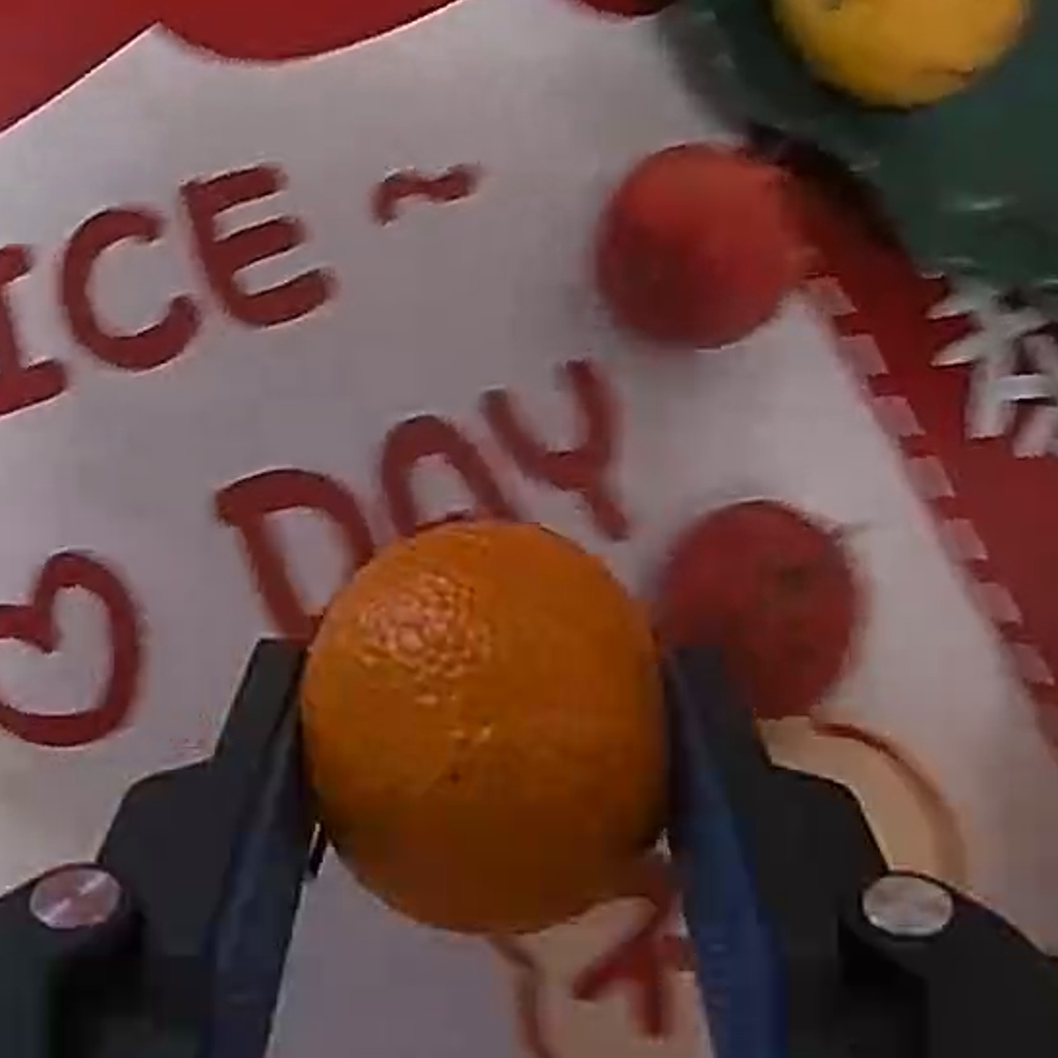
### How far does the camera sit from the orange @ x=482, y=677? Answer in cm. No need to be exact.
11 cm

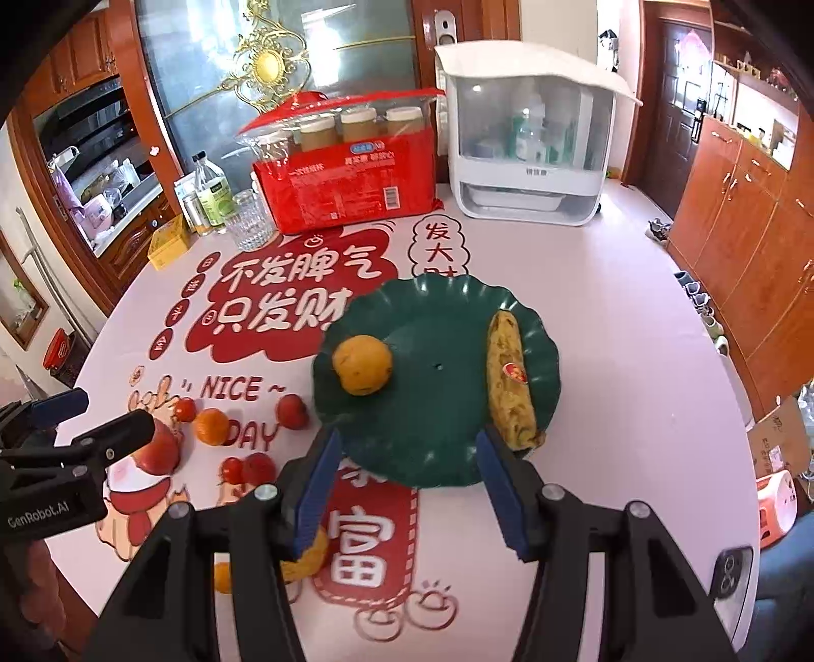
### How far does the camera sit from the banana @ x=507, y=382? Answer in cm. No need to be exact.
25 cm

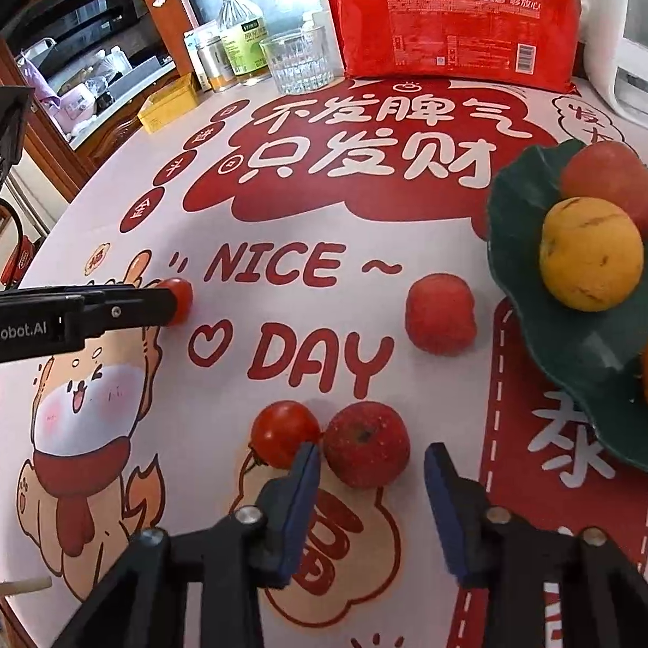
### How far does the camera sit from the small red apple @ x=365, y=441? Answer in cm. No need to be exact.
11 cm

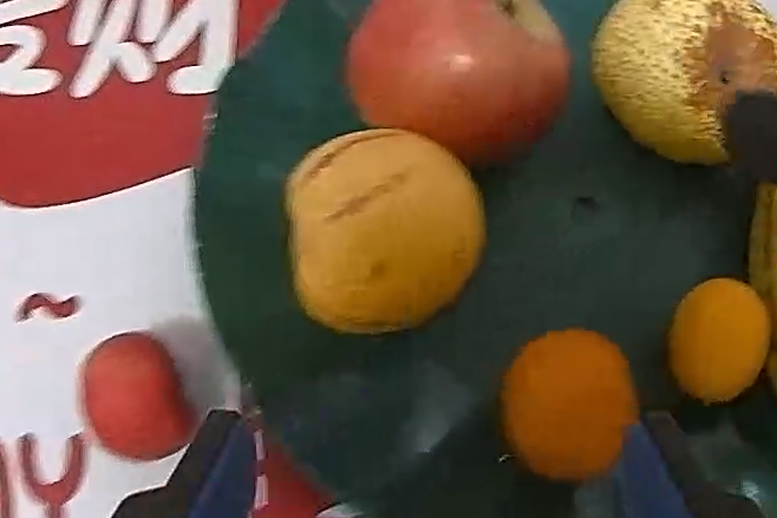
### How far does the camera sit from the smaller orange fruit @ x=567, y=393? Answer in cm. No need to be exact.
17 cm

